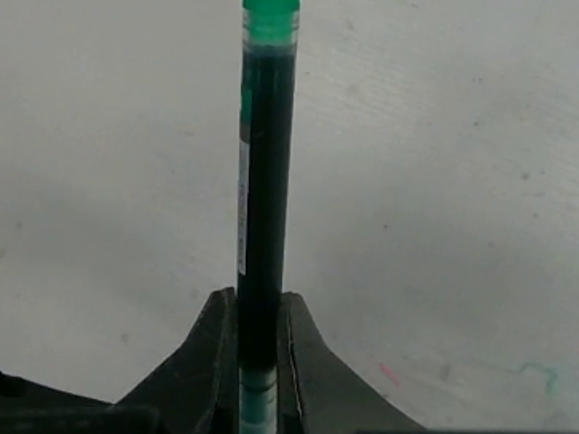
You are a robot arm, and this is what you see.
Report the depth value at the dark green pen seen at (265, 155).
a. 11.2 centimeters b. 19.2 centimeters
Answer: a. 11.2 centimeters
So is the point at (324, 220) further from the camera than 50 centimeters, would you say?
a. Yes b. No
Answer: b. No
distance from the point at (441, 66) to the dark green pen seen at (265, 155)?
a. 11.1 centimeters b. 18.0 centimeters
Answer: b. 18.0 centimeters
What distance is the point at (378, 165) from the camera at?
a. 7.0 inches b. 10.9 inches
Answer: b. 10.9 inches
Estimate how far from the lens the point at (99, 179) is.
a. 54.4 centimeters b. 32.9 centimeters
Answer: b. 32.9 centimeters
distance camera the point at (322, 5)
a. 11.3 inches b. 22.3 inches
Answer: a. 11.3 inches
